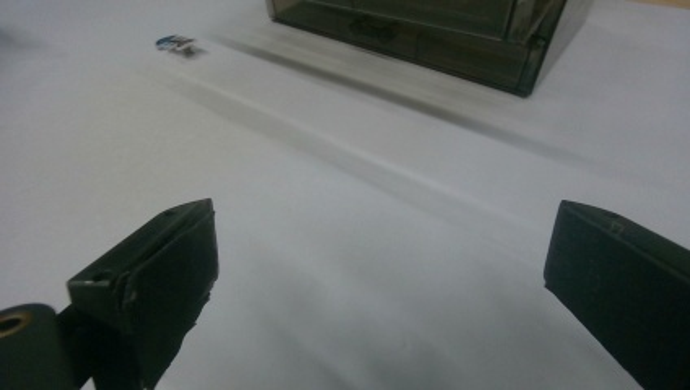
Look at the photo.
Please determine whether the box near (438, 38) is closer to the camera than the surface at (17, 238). no
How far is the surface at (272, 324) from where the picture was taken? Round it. about 5 inches
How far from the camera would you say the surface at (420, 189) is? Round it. about 7 inches
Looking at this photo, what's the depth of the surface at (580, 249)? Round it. about 3 inches
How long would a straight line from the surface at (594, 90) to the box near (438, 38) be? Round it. about 4 inches
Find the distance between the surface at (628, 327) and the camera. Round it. about 3 inches
